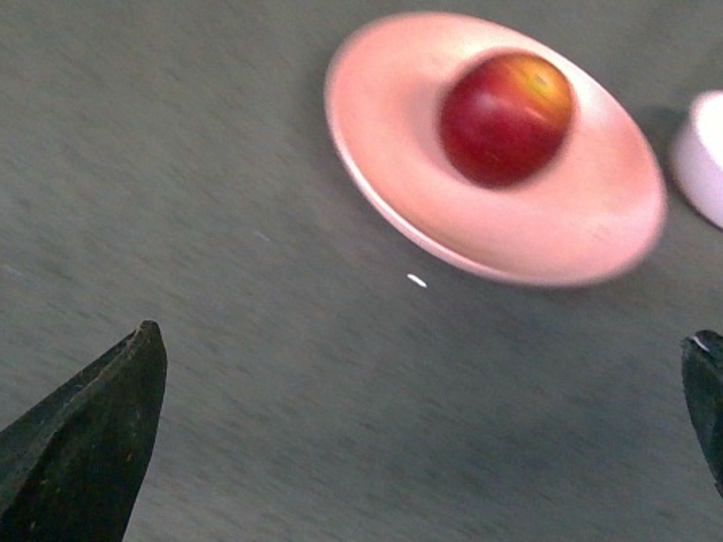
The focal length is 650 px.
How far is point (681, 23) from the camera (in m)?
0.62
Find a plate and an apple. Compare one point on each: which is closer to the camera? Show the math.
Plate: pixel (581, 222), depth ≈ 40.4 cm
Apple: pixel (507, 112), depth ≈ 35.6 cm
Depths: 35.6 < 40.4
Closer: apple
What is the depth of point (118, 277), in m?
0.30
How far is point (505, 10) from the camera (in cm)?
54.9
